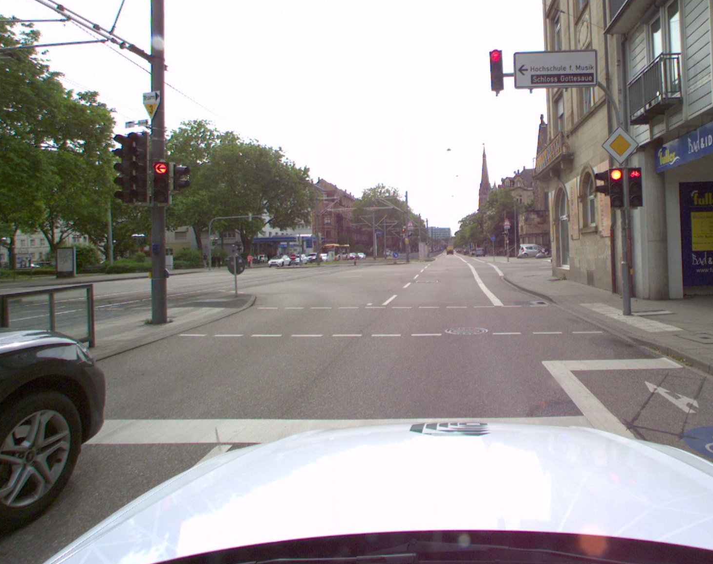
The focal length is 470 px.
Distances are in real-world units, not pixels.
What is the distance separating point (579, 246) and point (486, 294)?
410 centimetres

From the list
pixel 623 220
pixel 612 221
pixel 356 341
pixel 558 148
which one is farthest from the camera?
pixel 558 148

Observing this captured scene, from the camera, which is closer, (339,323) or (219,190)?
(339,323)

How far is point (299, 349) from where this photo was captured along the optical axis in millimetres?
7441

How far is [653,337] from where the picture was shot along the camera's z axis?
6641 mm

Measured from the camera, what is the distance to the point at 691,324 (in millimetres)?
7491

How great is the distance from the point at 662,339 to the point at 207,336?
732cm

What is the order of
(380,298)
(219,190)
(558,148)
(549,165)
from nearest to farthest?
(380,298)
(558,148)
(549,165)
(219,190)

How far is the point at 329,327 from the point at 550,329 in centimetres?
410

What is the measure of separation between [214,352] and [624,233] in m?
10.3

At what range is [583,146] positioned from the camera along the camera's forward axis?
581 inches

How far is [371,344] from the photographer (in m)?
7.56

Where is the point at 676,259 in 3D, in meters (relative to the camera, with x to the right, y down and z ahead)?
(8.15, -0.52, 10.87)

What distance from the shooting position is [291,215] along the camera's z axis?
262ft

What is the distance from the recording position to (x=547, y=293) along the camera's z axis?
13.6 m

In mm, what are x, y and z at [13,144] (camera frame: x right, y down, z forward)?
(-19802, -8186, 31643)

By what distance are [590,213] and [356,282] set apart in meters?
10.7

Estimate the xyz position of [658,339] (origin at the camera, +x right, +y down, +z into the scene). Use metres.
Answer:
(4.48, 0.86, 6.43)

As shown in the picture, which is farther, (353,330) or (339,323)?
(339,323)

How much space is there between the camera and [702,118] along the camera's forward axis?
337 inches

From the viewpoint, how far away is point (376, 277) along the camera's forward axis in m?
26.3

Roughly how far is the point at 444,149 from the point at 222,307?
27223mm

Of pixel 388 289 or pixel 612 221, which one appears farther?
pixel 388 289
